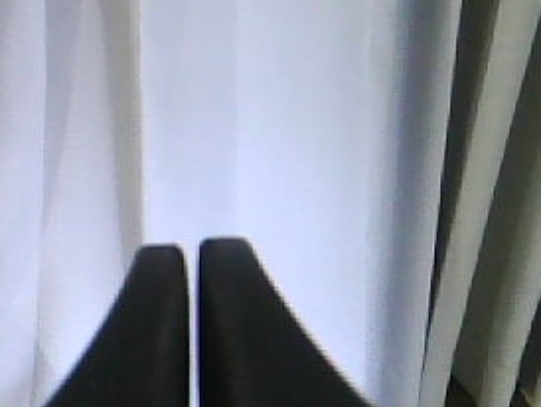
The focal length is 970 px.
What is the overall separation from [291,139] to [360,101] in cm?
7.3

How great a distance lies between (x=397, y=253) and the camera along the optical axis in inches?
44.65

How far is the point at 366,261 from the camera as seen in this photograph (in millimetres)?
981

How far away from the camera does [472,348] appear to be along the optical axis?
4.285 feet

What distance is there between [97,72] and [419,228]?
16.70 inches

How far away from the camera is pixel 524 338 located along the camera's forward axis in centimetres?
124.2

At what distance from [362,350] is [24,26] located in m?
0.466

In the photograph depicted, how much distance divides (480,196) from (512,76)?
149mm

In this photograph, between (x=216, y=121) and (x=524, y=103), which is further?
(x=524, y=103)

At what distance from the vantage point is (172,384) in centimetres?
8.9

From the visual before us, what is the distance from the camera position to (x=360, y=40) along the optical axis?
2.865 feet

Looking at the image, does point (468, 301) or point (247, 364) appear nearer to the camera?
point (247, 364)

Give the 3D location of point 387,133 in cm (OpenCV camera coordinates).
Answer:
(11.0, -6.6, 92.5)

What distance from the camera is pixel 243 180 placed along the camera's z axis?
0.937 metres

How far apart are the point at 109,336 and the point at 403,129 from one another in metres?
0.964

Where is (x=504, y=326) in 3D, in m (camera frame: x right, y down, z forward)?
(0.277, 0.143, 1.237)

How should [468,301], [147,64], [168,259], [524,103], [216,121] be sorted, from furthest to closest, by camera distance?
[468,301] → [524,103] → [216,121] → [147,64] → [168,259]

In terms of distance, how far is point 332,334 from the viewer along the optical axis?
1.016 meters

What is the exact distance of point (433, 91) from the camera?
1016 millimetres

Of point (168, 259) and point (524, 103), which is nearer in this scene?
point (168, 259)

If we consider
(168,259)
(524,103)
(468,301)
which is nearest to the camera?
(168,259)

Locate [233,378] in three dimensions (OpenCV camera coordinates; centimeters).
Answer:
(-0.3, 1.5, 9.0)
